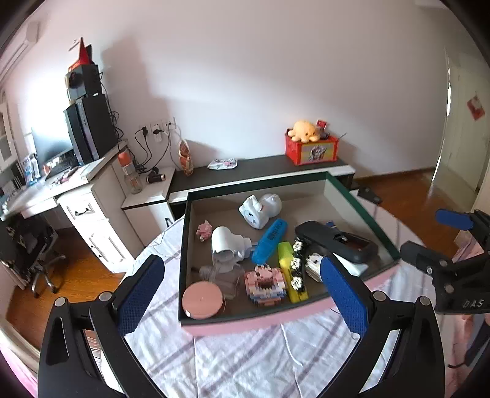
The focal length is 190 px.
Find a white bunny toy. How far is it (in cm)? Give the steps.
Position in the image: (256, 212)
Endpoints: (246, 220), (275, 194)
Span in pixels = √((275 − 246)² + (220 − 194)²) = 39 px
True span ≈ 6.7 cm
Distance from the camera = focal length × true span / span in pixels = 190 × 6.7 / 39 = 32.6 cm
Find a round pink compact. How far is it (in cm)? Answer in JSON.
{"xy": [203, 297], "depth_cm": 17.6}
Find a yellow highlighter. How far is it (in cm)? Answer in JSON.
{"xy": [284, 249], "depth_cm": 25.8}
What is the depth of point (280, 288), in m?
0.206
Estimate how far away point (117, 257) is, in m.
0.956
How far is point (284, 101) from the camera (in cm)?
111.8
